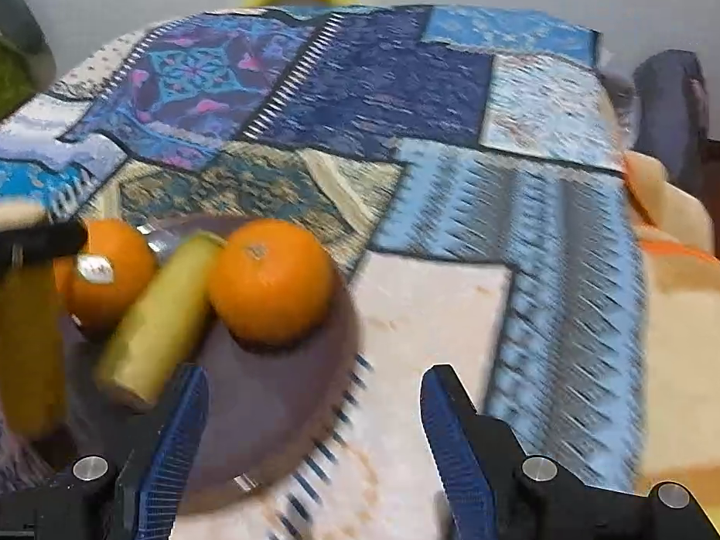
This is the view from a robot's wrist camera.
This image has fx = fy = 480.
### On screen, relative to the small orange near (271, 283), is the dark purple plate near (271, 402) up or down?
down

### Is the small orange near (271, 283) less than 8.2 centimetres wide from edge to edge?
yes

